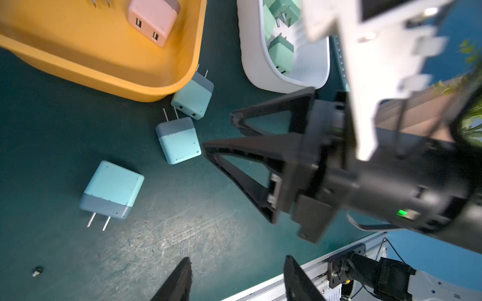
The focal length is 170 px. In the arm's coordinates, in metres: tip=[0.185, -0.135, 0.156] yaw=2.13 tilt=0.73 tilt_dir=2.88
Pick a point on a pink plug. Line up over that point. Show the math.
Pink plug: pixel (153, 15)
Going straight down, the gripper lands at: (176, 203)
Error right in the picture ~ -0.029 m
Error up in the picture ~ 0.194 m
Picture right, in the arm's axes = (cos(yaw), sin(yaw)) = (cos(2.13), sin(2.13)) = (-0.531, 0.848)
Picture up, in the arm's axes = (-sin(yaw), cos(yaw)) = (-0.848, -0.531)
Move = error right * picture right + error up * picture up = -0.029 * (-0.531, 0.848) + 0.194 * (-0.848, -0.531) = (-0.149, -0.128) m
Target = tip + move = (0.185, -0.135) + (-0.149, -0.128) = (0.036, -0.263) m
Length of the move = sqrt((-0.149)**2 + (-0.128)**2) = 0.196 m
Lined up already (within 0.02 m)? 0.196 >= 0.02, so no
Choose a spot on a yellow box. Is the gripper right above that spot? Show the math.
Yellow box: pixel (77, 41)
Going straight down, the gripper lands at: (176, 203)
Error right in the picture ~ -0.092 m
Error up in the picture ~ 0.160 m
Picture right, in the arm's axes = (cos(yaw), sin(yaw)) = (cos(2.13), sin(2.13)) = (-0.531, 0.848)
Picture up, in the arm's axes = (-sin(yaw), cos(yaw)) = (-0.848, -0.531)
Move = error right * picture right + error up * picture up = -0.092 * (-0.531, 0.848) + 0.160 * (-0.848, -0.531) = (-0.087, -0.163) m
Target = tip + move = (0.185, -0.135) + (-0.087, -0.163) = (0.098, -0.298) m
Length of the move = sqrt((-0.087)**2 + (-0.163)**2) = 0.185 m
Lined up (within 0.02 m)? 0.185 >= 0.02, so no
